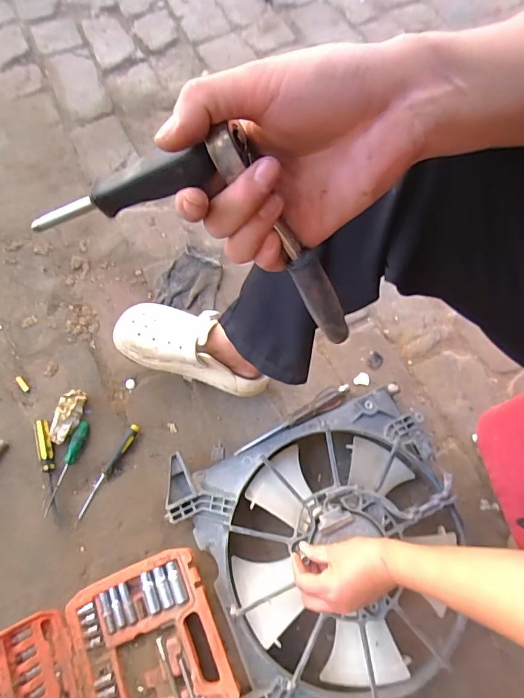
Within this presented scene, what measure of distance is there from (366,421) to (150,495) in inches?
14.20

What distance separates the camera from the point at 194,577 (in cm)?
57.6

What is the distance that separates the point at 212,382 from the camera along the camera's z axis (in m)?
0.663

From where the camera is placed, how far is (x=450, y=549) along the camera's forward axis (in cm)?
43.1

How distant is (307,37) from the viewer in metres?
1.026

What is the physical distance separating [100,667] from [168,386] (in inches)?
15.60

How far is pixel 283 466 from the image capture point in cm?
63.1

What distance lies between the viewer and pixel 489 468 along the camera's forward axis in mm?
616

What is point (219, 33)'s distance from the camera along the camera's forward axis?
41.38 inches

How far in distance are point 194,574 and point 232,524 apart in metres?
0.087

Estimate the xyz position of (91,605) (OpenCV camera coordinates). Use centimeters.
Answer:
(-23.8, 35.6, 57.8)

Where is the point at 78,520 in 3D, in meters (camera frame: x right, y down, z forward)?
(-0.285, 0.266, 0.639)

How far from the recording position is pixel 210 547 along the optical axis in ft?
2.005

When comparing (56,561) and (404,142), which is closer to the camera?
(404,142)

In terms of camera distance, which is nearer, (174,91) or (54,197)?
(54,197)

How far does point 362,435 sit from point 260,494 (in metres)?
0.175

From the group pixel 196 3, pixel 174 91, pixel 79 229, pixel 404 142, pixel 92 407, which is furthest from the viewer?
pixel 196 3

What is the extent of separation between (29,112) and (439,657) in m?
1.286

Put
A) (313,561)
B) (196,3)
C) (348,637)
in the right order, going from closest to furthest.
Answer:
(313,561) < (348,637) < (196,3)

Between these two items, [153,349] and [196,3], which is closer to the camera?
[153,349]

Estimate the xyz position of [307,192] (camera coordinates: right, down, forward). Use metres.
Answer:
(0.025, -0.087, 0.228)

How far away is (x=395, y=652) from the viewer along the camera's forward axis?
1.842ft

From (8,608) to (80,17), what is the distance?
1.407m
